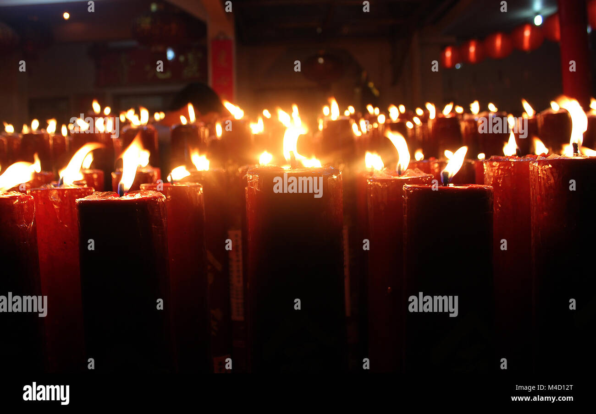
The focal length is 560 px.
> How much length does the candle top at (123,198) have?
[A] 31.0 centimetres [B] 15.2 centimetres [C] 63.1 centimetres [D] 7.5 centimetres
D
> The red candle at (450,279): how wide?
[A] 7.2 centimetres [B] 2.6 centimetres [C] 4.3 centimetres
A
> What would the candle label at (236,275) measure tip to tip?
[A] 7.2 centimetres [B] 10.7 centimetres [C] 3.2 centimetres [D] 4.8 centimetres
B
